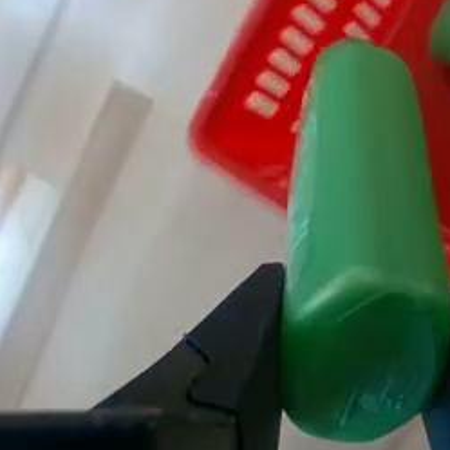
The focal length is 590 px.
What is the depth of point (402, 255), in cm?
8.1
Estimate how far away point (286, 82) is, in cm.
19.7
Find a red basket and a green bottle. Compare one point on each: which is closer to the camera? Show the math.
Red basket: pixel (306, 31), depth ≈ 19.2 cm
Green bottle: pixel (362, 237), depth ≈ 8.3 cm
Compare the depths: 8.3 < 19.2
Closer to the camera: green bottle
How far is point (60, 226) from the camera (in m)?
0.280
